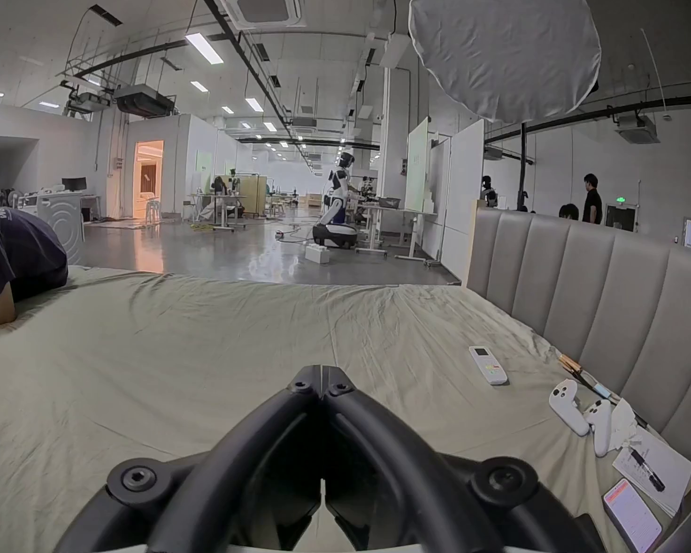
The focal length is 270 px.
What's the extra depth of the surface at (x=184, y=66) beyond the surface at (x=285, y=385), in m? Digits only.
4.23

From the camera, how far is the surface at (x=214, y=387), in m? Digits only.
0.41

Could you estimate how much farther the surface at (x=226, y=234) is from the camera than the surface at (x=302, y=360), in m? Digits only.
4.18

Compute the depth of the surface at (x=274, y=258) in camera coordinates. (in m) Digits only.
3.37

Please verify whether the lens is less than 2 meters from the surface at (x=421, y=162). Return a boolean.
False

